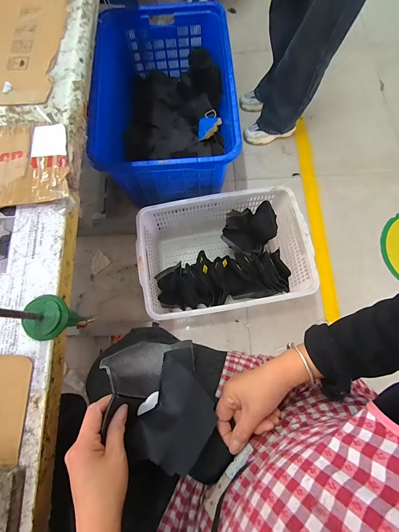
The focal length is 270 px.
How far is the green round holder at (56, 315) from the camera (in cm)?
39.4
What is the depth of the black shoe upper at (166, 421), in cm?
37.6
